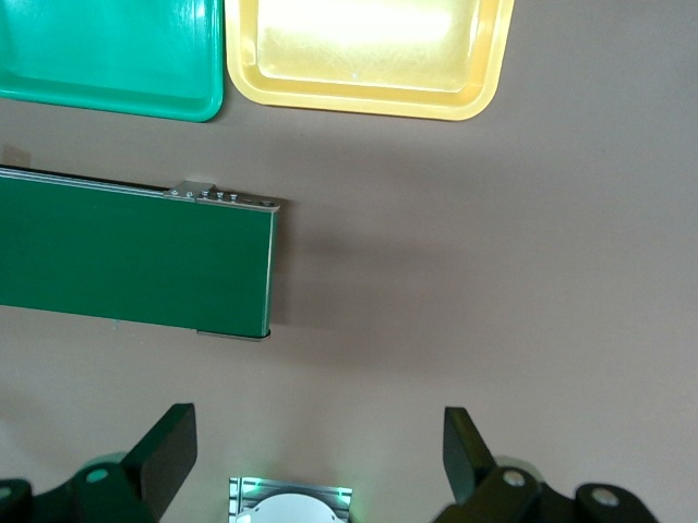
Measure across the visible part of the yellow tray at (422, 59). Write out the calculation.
True size ≈ 26.5 cm
Opposite edges: (227, 59), (502, 59)
Size in pixels = 502 − 227 = 275 px
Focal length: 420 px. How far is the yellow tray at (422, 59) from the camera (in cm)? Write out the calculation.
Distance from the camera = focal length × true size ÷ size in pixels = 420 × 26.5 ÷ 275 = 40.5 cm
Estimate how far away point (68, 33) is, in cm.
42.3
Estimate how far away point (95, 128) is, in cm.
46.1
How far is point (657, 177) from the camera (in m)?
0.471
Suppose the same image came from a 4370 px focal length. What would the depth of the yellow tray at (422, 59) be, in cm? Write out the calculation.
Distance from the camera = focal length × true size ÷ size in pixels = 4370 × 26.5 ÷ 275 = 421.1 cm
